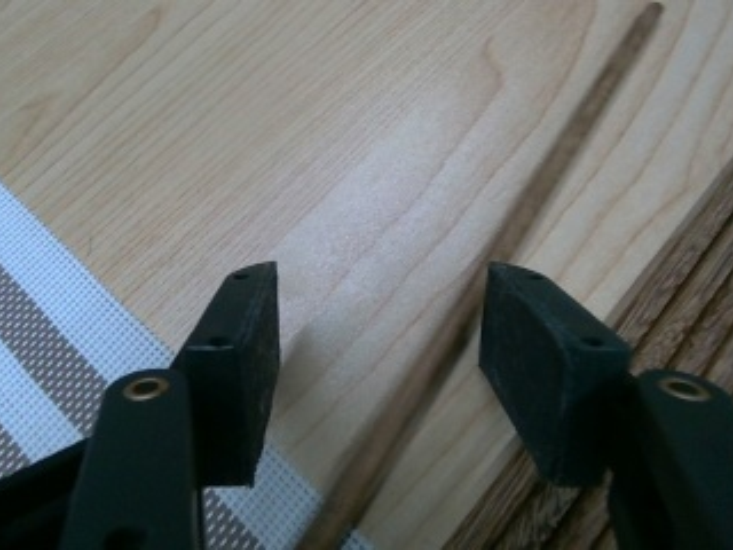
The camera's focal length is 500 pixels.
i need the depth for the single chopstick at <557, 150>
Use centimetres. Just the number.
13.2
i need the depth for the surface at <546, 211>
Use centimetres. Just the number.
12.5
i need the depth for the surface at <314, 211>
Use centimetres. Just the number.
12.7
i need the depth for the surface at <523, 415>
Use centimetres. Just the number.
8.2
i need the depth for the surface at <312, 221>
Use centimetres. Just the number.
12.6
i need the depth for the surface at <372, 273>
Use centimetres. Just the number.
11.9
